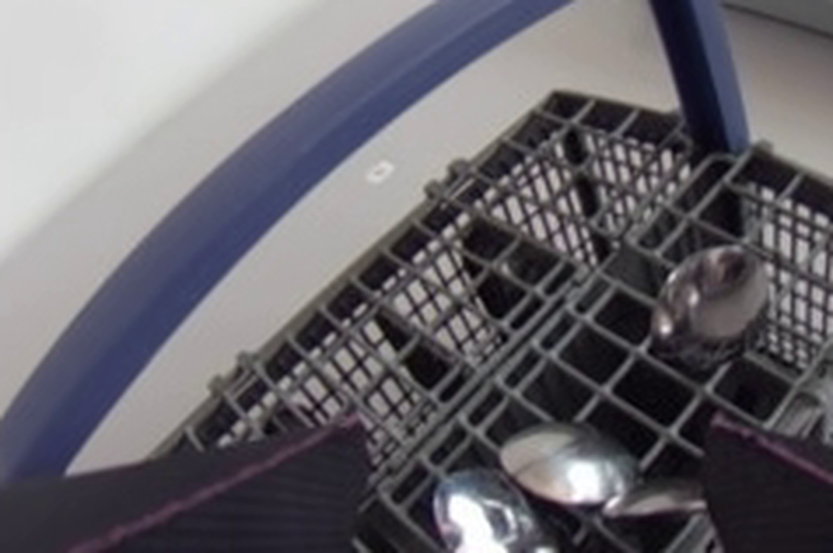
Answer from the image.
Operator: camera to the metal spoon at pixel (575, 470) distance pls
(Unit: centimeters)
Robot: 16.3
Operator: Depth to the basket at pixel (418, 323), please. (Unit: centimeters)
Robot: 24.0
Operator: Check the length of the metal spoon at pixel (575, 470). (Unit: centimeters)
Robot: 2.9
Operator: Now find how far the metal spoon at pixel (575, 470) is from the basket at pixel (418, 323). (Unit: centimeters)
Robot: 9.1
